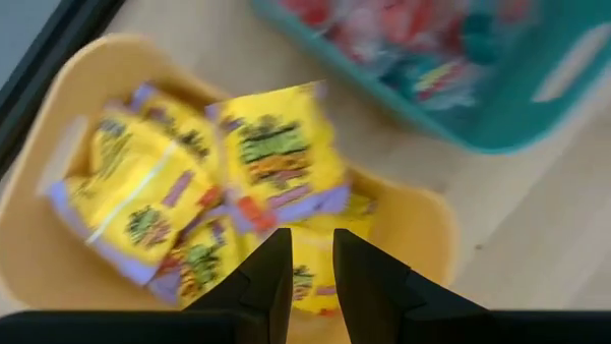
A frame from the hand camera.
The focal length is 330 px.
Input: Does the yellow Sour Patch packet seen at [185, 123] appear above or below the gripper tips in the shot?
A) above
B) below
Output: A
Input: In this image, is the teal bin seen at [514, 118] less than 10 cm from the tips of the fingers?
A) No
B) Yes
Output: A
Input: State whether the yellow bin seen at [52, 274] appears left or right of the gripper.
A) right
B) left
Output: B
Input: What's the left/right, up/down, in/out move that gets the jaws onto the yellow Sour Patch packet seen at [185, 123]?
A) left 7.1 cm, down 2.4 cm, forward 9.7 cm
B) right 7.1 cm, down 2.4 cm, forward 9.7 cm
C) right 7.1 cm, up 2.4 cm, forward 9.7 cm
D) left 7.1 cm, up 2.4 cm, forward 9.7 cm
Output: D
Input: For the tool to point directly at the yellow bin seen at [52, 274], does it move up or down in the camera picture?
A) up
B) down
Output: B
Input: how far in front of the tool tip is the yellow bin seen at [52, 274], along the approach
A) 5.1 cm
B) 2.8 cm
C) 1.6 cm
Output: A
